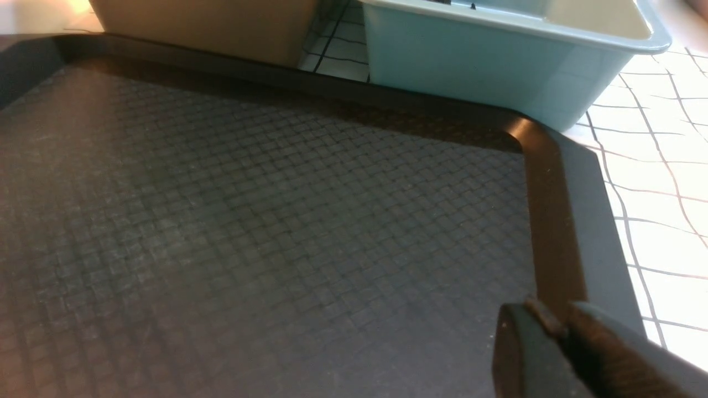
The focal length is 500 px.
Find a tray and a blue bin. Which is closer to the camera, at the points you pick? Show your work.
Tray: at (281, 225), depth ≈ 27.1 cm
Blue bin: at (529, 56), depth ≈ 32.7 cm
Compare the depths: 27.1 < 32.7
Closer to the camera: tray
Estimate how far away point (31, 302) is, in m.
0.224
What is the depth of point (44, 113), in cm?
32.1
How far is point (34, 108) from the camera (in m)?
0.324
